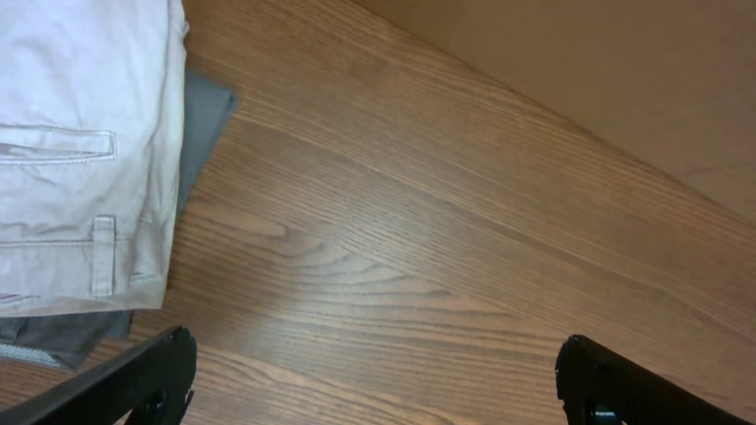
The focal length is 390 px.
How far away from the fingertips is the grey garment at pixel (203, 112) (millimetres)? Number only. 305
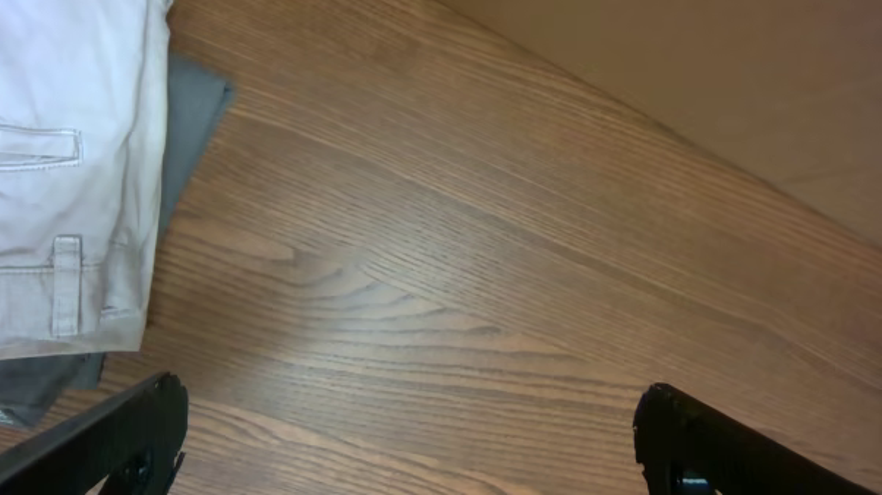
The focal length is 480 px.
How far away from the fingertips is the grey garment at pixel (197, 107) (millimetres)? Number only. 305
